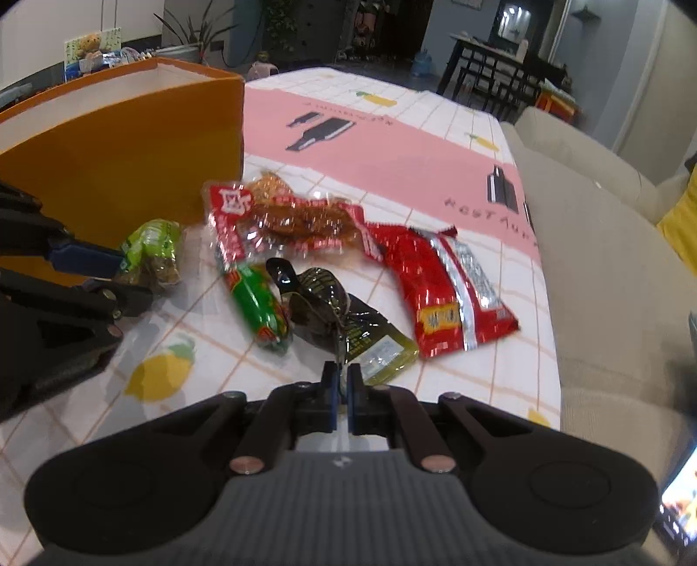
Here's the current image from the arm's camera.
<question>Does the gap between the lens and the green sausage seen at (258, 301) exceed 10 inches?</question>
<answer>no</answer>
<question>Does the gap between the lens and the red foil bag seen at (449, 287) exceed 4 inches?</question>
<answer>yes</answer>
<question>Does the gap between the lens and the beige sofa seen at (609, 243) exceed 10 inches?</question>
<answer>yes</answer>
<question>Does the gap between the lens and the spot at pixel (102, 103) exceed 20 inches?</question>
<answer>no</answer>
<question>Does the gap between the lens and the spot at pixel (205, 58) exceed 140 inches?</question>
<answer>no</answer>
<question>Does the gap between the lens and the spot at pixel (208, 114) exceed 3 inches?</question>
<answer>yes</answer>
